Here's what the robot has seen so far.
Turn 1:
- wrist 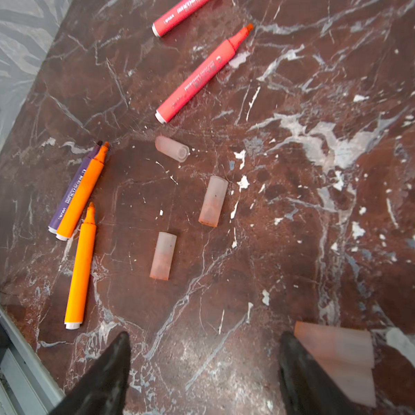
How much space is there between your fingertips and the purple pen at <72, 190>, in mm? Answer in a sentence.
Right now, the purple pen at <72, 190> is 261 mm from the gripper tips.
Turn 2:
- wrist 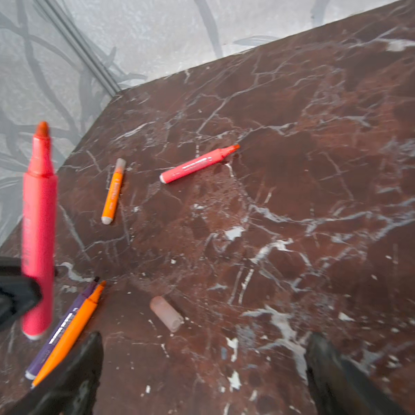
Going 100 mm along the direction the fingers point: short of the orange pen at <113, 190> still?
yep
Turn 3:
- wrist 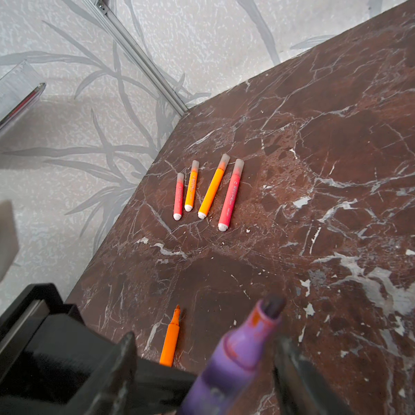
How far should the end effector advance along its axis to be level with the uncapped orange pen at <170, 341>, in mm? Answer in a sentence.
Only counting the approach direction, the uncapped orange pen at <170, 341> is forward of the fingertip plane by 132 mm.
